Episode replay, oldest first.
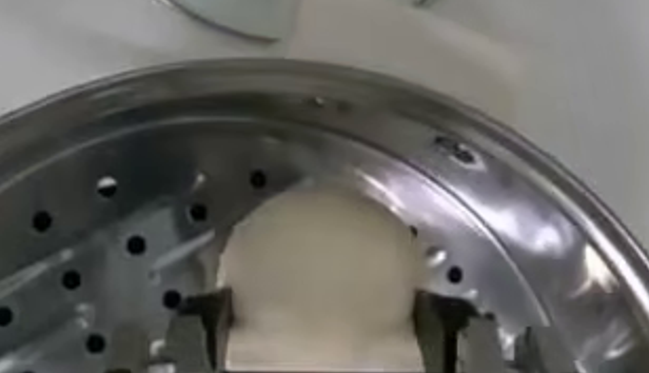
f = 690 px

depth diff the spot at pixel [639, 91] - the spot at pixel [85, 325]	21.8 centimeters
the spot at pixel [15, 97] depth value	37.1 centimeters
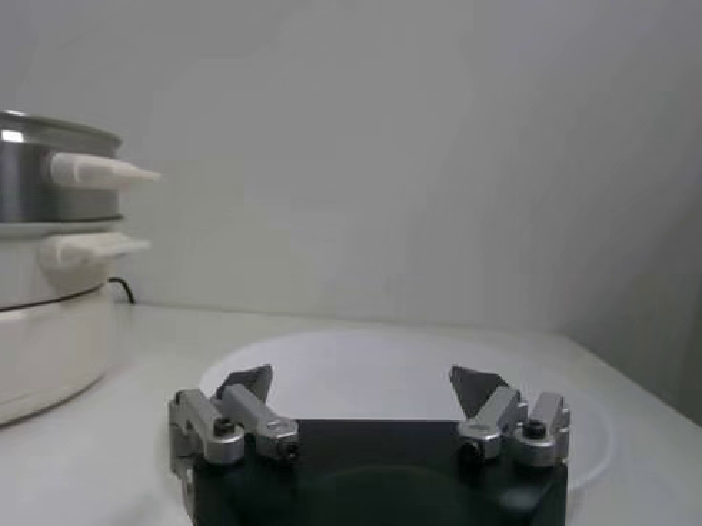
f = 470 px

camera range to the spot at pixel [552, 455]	14.5 centimeters
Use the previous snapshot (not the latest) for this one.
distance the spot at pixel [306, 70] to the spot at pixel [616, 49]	31.9 centimeters
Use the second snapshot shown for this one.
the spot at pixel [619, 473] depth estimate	32.5 centimeters
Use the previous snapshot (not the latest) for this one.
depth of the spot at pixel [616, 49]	47.0 centimeters
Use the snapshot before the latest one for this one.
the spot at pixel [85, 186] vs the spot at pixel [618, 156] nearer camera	the spot at pixel [85, 186]
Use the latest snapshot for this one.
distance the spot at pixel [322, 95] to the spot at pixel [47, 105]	41.1 centimeters
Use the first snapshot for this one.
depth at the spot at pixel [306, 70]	23.0 centimeters
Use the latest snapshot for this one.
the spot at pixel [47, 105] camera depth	68.3 centimeters
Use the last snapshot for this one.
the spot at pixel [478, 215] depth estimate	67.7 centimeters
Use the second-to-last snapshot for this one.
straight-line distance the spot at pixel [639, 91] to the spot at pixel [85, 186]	38.2 centimeters
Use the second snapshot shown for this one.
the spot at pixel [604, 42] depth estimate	63.4 centimeters
